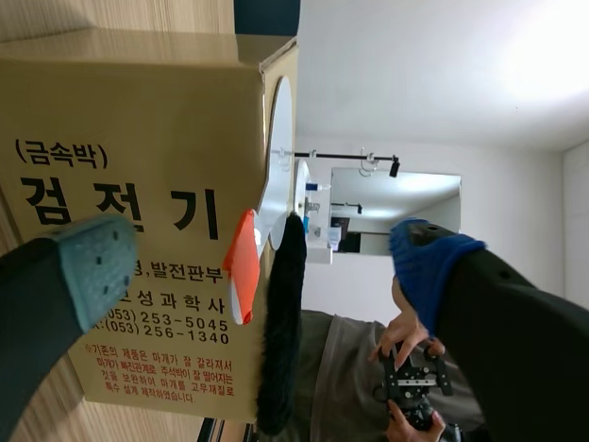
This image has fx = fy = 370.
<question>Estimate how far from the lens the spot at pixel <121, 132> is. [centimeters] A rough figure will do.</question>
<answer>I'd say 12 centimeters.</answer>
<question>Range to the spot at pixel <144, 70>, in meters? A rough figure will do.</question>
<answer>I'd say 0.11 meters.</answer>
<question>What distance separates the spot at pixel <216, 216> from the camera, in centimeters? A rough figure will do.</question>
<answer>About 13 centimeters from the camera.</answer>
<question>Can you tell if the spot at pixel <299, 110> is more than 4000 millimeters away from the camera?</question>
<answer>no</answer>
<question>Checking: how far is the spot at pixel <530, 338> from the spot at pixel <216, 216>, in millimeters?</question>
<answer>Looks like 100 millimeters.</answer>
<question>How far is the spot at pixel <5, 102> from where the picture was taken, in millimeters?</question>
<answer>Roughly 120 millimeters.</answer>
